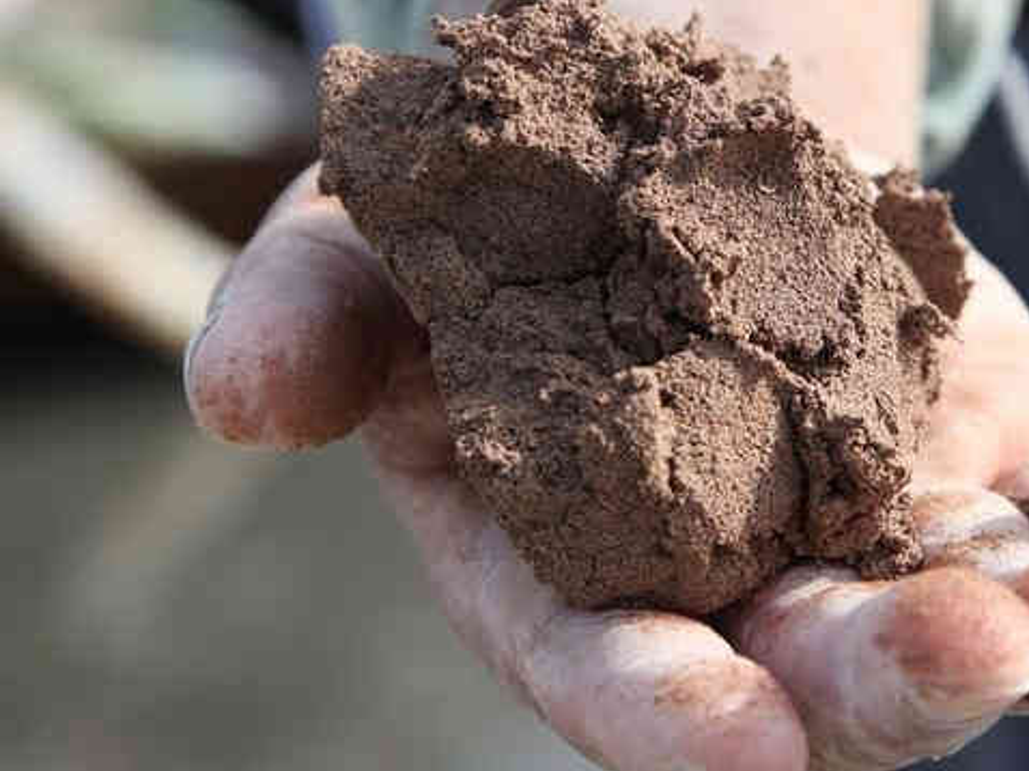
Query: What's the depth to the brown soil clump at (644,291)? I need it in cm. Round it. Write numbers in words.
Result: Thirty-six centimetres
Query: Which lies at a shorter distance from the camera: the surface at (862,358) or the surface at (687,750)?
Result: The surface at (687,750)
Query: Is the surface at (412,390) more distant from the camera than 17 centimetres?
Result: Yes
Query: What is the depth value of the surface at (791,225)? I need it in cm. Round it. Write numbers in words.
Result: Thirty-six centimetres
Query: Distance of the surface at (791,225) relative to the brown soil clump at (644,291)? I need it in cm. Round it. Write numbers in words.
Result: Two centimetres
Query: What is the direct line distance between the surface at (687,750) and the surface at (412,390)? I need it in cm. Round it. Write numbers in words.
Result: Seven centimetres
